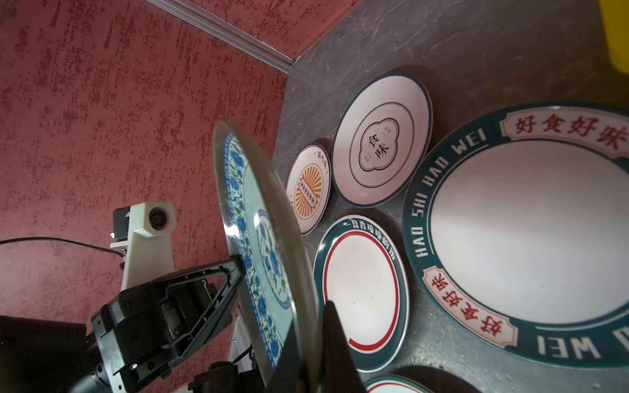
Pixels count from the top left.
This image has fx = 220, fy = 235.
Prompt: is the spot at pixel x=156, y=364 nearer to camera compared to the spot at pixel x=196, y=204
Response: Yep.

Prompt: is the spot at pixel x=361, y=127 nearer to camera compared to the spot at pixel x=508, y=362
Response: Nope.

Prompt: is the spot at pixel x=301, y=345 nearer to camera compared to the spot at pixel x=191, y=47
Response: Yep.

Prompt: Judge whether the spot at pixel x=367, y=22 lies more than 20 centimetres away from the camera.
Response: Yep.

